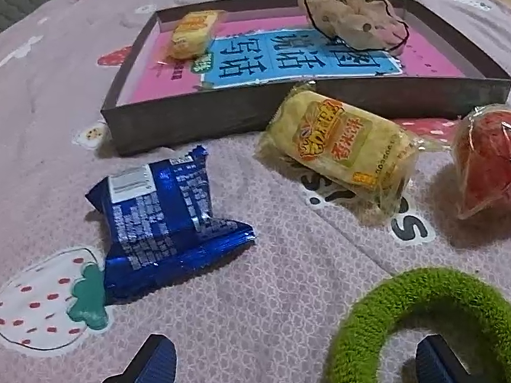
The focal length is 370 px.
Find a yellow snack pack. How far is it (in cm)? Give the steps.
Position in the image: (349, 144)
Opposite edges: (326, 177), (365, 111)
Size in the image = sqrt((365 - 326)**2 + (177 - 111)**2) = 77 px
True size ~ 3.9 cm
Depth = focal length * true size / size in the image = 370 * 3.9 / 77 = 18.7 cm
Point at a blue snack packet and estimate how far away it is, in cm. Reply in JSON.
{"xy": [164, 232], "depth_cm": 14.6}
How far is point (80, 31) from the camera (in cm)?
38.8
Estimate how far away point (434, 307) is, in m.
0.127
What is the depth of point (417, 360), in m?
0.115
